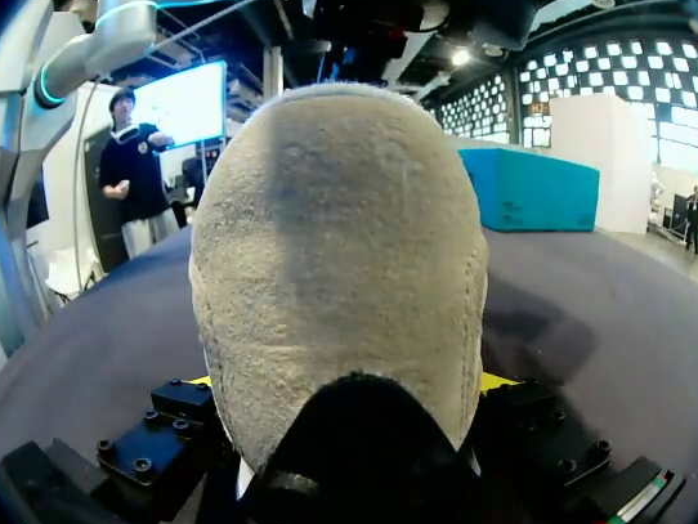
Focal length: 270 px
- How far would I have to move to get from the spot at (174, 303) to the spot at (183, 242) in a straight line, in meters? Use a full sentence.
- The direct distance between the spot at (174, 303) and the spot at (183, 242) works out to 0.27 m.
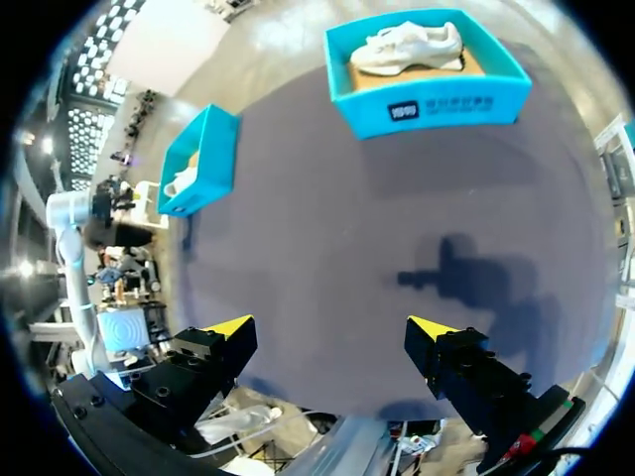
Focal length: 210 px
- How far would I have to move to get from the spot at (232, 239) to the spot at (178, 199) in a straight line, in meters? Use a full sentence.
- The direct distance between the spot at (232, 239) and the spot at (178, 199) works out to 0.25 m.
